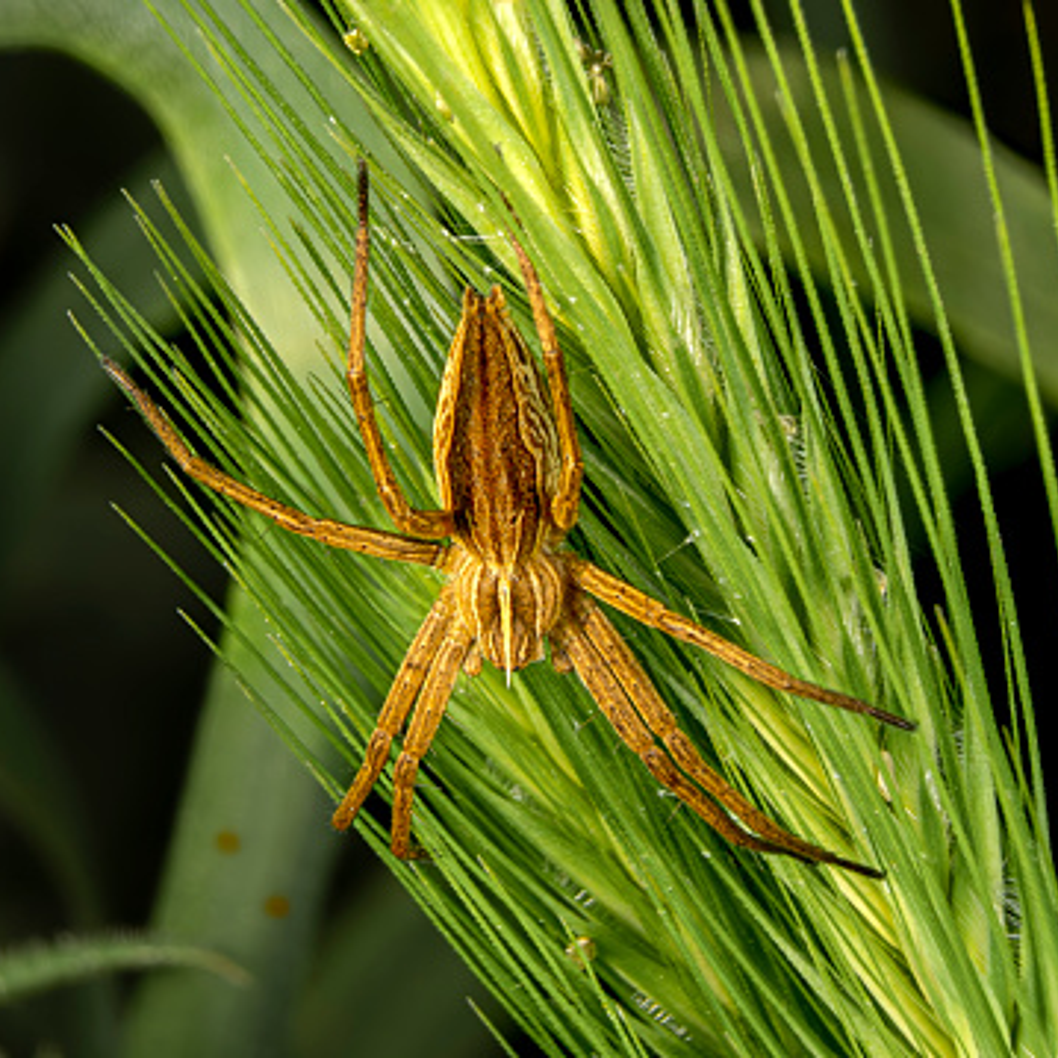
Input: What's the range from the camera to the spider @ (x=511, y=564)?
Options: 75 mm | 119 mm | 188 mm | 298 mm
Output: 75 mm
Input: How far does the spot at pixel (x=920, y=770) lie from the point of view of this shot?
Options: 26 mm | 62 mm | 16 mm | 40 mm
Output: 62 mm
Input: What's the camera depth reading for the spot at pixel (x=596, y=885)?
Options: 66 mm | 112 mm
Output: 66 mm
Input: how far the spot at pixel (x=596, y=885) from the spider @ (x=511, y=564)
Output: 14 mm.
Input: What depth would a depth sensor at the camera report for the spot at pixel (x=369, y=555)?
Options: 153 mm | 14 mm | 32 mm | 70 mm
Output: 70 mm
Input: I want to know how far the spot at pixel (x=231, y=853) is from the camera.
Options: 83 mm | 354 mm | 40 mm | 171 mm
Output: 83 mm
